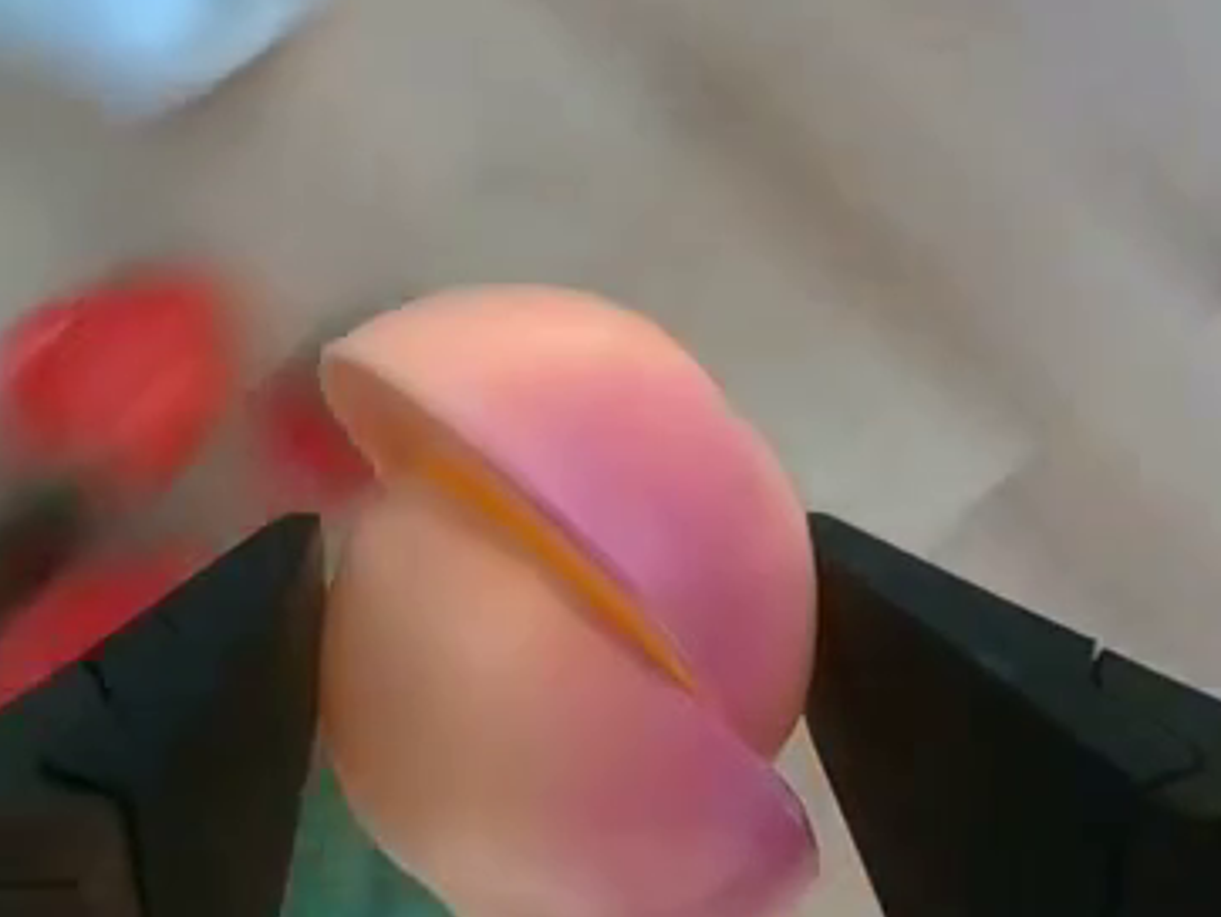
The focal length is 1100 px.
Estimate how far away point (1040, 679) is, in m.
0.071
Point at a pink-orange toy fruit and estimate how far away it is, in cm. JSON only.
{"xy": [568, 618], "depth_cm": 8.8}
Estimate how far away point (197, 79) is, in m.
0.199
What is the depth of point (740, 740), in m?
0.091
